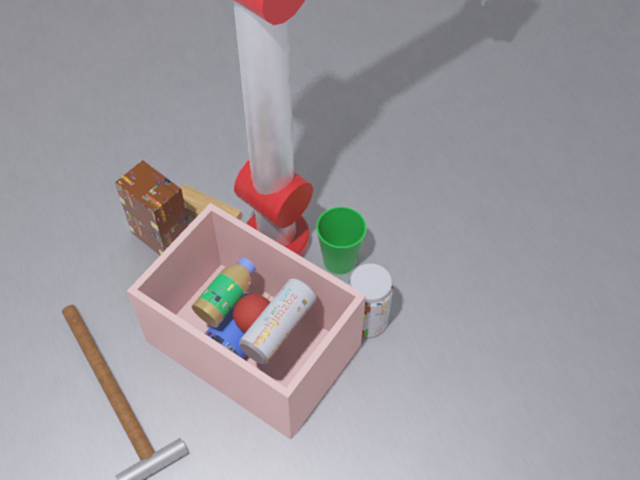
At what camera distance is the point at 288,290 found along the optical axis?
1260 millimetres

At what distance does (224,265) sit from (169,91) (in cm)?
44.7

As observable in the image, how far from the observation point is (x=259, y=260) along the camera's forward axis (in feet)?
4.48

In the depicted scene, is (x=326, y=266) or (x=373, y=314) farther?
(x=326, y=266)

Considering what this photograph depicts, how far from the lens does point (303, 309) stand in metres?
1.26

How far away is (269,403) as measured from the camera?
48.53 inches

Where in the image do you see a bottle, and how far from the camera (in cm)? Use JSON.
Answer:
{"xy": [224, 292], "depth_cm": 127.9}

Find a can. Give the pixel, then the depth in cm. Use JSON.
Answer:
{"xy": [278, 321], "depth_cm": 123.2}

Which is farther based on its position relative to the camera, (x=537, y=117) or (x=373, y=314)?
(x=537, y=117)

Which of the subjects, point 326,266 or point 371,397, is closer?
point 371,397

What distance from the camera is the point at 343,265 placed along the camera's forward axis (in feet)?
4.71

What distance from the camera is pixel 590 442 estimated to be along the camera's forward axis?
130.4 cm

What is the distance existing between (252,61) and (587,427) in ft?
2.54

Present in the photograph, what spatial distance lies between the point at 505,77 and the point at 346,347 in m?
0.75

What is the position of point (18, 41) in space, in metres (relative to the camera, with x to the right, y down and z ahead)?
(-0.648, -0.427, 1.787)

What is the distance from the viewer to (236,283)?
129.0 cm

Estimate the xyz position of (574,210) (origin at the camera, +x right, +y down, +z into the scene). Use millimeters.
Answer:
(474, -55, 1549)

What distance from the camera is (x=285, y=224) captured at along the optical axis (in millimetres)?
1369

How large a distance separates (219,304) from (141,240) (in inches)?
11.93
